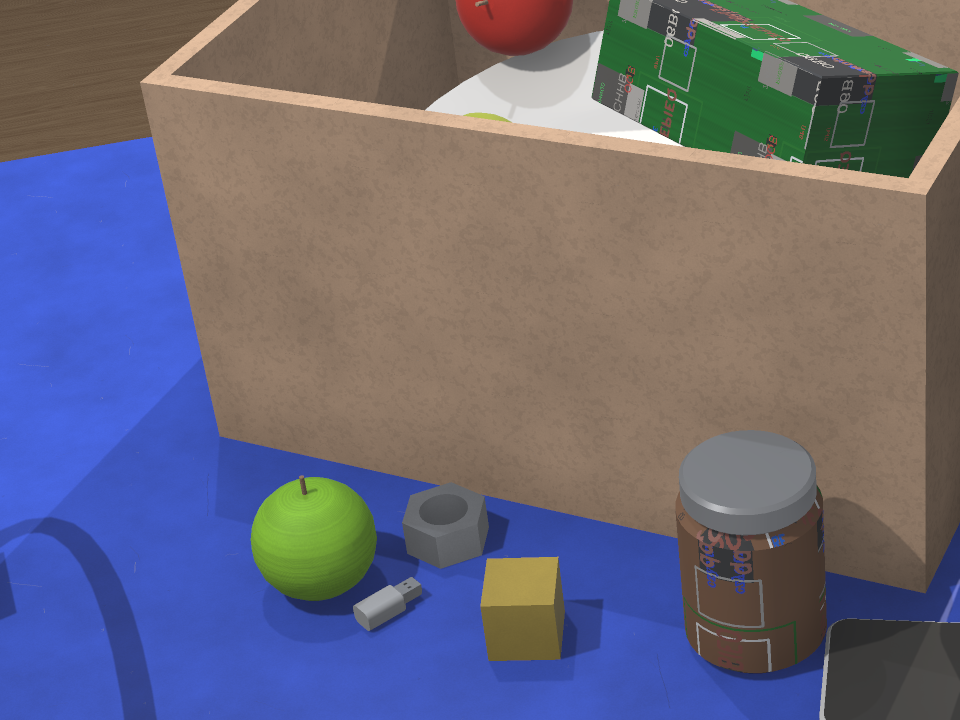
Q1. In terms of distance to the camera, which is greater: the block at <523, 609> or point <65, 433>?
A1. point <65, 433>

Q2. In the actual world, point <780, 257> is how far from the plug at <386, 603> (mm)? Digits only.
A2. 259

Q3. Quick sanity check: the plug at <386, 603> more than 3000 millimetres out from the camera?
A3. no

Q4. Please report the distance between the lens and point <589, 331>. (Unit: mm) Digits only.
A4. 1050

Q5. Estimate depth: the jar at <751, 551>. (Unit: mm) Digits only.
A5. 965

Q6. Say the depth of the nut at <445, 525>. (Unit: mm) Digits only.
A6. 1097

Q7. 490 millimetres — is point <92, 653> closer than that to the camera?
A7. no

Q8. If I'm looking through this camera, how far away is point <853, 130> (mm)? Digits only.
A8. 1026

